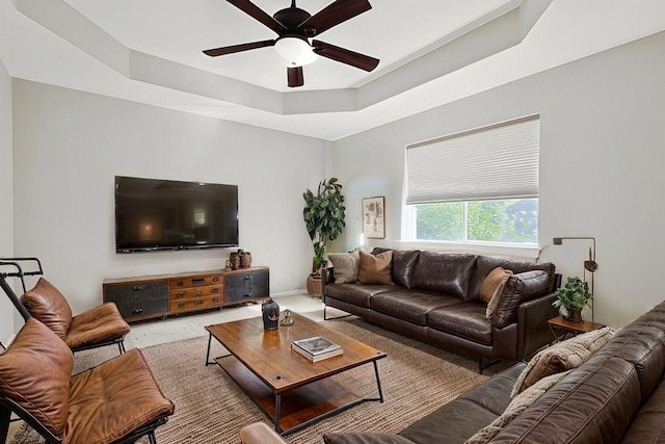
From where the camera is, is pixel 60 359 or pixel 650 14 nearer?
pixel 60 359

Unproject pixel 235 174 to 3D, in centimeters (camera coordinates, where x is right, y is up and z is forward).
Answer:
(-151, 74, 543)

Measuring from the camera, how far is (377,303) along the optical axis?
381cm

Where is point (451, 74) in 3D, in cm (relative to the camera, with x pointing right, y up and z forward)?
(123, 152, 361)

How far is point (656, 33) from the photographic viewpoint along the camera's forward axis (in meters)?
2.84

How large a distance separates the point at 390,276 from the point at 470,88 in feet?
7.96

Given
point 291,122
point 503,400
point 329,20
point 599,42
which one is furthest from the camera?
point 291,122

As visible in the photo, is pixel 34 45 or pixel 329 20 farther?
pixel 34 45

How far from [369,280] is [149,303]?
9.08 feet

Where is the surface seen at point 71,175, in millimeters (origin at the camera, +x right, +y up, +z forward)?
(-3100, 555, 4152)

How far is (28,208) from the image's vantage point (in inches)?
153

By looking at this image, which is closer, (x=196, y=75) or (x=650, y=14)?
(x=650, y=14)

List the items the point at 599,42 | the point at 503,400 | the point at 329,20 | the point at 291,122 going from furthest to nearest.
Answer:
1. the point at 291,122
2. the point at 599,42
3. the point at 329,20
4. the point at 503,400

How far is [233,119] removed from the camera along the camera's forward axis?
17.3 ft

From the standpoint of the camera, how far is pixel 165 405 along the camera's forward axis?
1.60 meters

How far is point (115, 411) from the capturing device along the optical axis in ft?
5.26

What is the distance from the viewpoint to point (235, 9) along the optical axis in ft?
9.83

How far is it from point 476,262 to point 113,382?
3.35 meters

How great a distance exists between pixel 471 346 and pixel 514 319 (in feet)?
1.37

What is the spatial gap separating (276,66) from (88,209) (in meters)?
2.87

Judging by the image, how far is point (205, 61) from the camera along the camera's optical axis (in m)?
4.01

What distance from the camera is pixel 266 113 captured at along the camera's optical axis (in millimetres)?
4957

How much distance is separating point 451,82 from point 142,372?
3.83 metres
